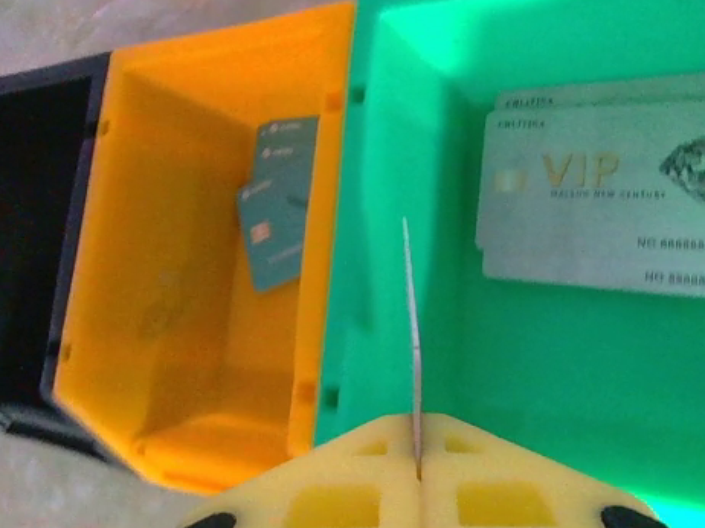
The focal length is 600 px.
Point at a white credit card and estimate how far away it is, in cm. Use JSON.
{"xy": [605, 196], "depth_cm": 20.5}
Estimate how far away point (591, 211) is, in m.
0.207
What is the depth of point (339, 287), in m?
0.171
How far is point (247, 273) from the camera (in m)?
0.286
